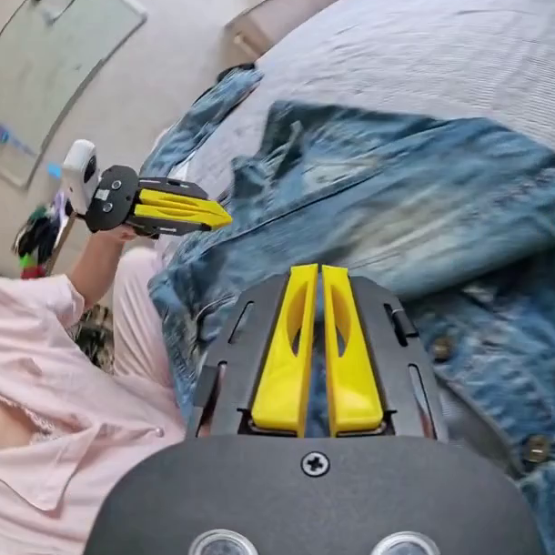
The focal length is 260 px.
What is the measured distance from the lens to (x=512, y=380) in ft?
0.396

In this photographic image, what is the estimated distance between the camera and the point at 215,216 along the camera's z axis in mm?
262

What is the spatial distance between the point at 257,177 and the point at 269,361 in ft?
1.247

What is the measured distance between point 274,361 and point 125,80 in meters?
1.857

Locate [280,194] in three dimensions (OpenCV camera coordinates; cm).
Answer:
(0.3, -11.9, 35.6)

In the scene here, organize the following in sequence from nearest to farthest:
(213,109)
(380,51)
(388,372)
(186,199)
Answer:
(388,372)
(186,199)
(380,51)
(213,109)

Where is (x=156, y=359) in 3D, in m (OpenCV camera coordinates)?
(-0.290, 0.191, 0.560)

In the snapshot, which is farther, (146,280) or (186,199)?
(146,280)

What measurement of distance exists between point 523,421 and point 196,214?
33.4cm

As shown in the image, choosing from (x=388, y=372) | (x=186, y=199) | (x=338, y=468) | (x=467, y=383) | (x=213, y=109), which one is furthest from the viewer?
(x=213, y=109)

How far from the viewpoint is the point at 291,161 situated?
39.2 centimetres

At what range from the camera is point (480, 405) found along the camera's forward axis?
0.421 ft

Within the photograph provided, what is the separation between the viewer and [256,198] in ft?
1.277

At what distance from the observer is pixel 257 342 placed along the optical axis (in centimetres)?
8.1

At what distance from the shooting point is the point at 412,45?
14.81 inches

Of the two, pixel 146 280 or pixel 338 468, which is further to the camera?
pixel 146 280

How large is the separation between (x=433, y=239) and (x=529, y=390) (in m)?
0.146

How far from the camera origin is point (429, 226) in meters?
0.199

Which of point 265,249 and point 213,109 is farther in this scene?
point 213,109

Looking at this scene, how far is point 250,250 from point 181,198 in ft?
0.358

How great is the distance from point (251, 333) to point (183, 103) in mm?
1865

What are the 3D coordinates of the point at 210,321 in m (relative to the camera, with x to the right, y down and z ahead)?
(-0.087, 0.056, 0.324)

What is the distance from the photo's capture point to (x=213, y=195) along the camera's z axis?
557mm
